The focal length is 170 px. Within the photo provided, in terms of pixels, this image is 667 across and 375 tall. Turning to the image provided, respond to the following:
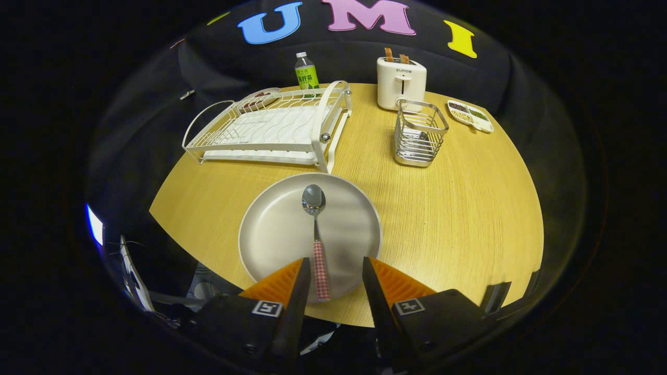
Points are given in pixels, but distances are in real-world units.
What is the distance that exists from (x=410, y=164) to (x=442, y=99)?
427mm

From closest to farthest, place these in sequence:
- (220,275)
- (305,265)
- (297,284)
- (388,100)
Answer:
1. (297,284)
2. (305,265)
3. (220,275)
4. (388,100)

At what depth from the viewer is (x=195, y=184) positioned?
306 mm

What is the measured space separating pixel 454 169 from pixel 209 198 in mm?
468

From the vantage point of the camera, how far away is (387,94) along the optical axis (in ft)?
1.056

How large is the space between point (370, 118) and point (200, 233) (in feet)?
1.487

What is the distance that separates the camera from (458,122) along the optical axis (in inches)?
12.81

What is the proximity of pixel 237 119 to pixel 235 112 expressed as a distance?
0.155ft

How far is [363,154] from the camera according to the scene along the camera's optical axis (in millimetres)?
289

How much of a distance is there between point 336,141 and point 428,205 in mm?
195

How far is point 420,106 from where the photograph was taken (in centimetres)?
33.1

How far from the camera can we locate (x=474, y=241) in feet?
0.567

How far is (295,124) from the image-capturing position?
0.357m

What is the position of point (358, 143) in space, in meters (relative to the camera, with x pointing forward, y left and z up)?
(0.308, -0.038, 0.110)

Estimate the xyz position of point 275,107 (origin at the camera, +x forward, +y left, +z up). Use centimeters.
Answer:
(44.8, 19.6, 31.4)

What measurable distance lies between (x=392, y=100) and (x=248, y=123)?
0.397 metres

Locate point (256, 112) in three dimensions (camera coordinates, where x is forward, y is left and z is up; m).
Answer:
(0.440, 0.260, 0.300)

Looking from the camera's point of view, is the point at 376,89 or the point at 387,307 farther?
the point at 376,89

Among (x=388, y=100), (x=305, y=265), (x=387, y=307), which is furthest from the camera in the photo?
(x=388, y=100)

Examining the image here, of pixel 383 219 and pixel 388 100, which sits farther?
pixel 388 100

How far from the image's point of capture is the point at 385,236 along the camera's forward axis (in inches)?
7.97

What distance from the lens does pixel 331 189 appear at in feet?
0.764

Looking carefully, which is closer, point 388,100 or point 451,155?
point 451,155
